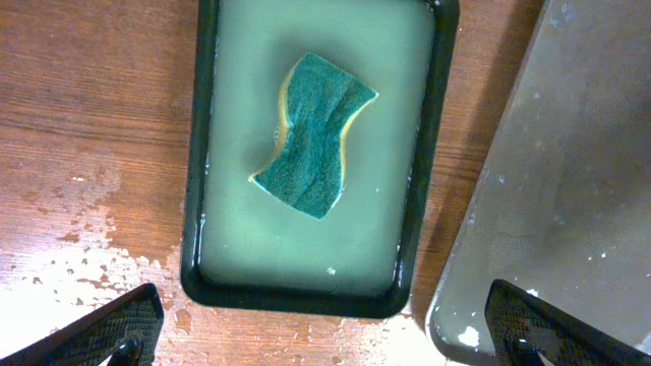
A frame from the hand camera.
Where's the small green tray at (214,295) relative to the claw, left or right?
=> left
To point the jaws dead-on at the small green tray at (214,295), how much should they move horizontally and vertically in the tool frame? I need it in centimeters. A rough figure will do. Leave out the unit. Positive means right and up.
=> (-10, -14)
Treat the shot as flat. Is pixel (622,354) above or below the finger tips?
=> below
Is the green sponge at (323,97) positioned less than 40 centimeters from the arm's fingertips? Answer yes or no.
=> yes
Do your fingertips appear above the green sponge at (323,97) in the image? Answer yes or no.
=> no
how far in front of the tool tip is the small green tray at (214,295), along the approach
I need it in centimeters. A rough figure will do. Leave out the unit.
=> 15
